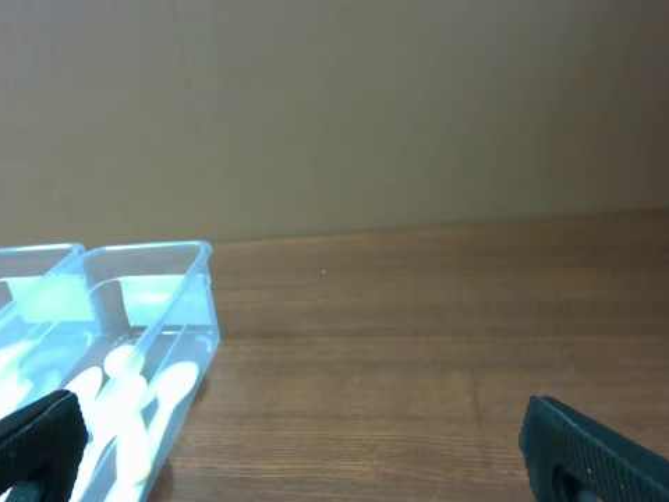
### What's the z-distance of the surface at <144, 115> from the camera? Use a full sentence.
The surface at <144, 115> is at a depth of 57.4 cm.

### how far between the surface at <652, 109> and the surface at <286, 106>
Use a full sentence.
Taking depth into account, the surface at <652, 109> and the surface at <286, 106> are 42.8 cm apart.

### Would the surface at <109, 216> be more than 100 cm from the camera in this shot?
no

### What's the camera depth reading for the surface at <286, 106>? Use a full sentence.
The surface at <286, 106> is at a depth of 56.0 cm.

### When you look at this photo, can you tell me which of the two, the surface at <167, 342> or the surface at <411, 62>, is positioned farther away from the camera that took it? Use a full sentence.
Between the surface at <167, 342> and the surface at <411, 62>, the more distant from the lens is the surface at <411, 62>.

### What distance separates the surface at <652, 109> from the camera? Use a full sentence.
The surface at <652, 109> is at a depth of 54.4 cm.

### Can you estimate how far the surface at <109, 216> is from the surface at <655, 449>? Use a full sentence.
The surface at <655, 449> and the surface at <109, 216> are 66.2 cm apart.

